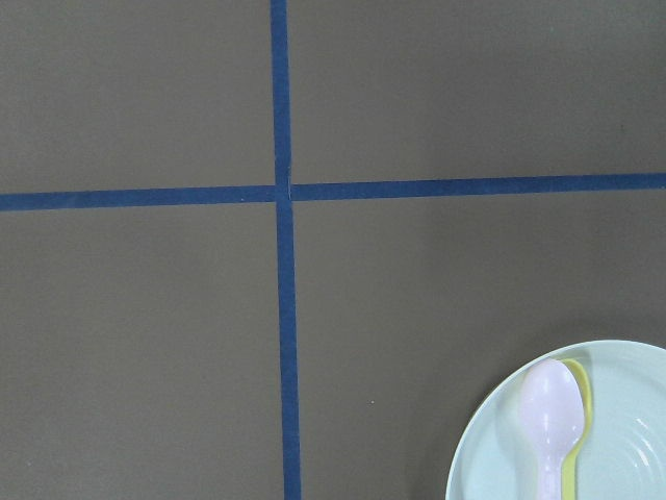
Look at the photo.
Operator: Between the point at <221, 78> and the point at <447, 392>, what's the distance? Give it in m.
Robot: 0.230
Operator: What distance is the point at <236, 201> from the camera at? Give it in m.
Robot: 0.286
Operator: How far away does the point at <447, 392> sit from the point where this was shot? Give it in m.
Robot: 0.289
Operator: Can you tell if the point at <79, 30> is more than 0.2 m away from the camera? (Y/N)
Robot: Y.
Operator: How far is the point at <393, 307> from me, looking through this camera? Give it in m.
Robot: 0.288
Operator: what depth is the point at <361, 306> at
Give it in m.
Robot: 0.288
